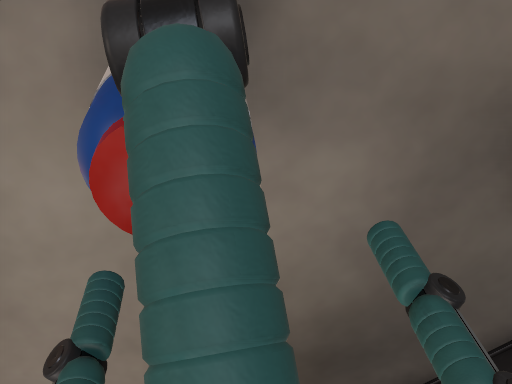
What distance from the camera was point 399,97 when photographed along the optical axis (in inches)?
11.54

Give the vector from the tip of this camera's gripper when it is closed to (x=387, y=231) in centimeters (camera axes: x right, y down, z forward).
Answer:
(6.5, 1.7, 1.0)

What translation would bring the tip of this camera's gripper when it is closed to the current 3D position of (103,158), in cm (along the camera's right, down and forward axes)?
(-4.1, -1.0, -3.0)

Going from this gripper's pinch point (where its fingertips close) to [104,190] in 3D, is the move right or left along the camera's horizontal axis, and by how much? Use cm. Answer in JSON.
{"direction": "left", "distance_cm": 4.3}

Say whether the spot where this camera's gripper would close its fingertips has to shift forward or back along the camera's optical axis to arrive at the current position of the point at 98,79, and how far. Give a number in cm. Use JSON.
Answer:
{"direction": "forward", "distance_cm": 8.8}

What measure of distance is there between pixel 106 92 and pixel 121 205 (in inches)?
1.56

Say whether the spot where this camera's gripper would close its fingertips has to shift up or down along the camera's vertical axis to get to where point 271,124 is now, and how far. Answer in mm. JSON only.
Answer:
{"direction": "up", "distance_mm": 44}

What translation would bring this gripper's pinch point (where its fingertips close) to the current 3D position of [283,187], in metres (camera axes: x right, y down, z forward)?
(0.030, -0.003, 0.147)

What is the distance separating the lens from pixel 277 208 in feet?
1.093

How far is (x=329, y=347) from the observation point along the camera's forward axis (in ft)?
1.436

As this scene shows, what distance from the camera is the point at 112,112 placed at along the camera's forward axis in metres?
0.150

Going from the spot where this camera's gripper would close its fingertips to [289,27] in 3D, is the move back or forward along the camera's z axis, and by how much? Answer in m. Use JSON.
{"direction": "forward", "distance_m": 0.084}

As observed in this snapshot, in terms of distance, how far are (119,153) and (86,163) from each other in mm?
25

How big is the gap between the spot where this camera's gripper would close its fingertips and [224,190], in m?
0.130

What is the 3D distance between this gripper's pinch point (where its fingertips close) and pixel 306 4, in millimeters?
138

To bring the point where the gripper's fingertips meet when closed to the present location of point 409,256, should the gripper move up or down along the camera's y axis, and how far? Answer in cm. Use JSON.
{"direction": "down", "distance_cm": 2.6}

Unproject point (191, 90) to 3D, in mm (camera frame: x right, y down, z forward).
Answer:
(-7, -11, 49)

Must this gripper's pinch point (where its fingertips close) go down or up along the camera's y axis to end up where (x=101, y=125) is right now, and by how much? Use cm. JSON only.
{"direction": "up", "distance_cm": 2.2}

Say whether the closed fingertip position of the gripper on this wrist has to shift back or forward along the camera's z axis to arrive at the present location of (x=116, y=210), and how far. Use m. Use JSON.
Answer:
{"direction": "back", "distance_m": 0.021}
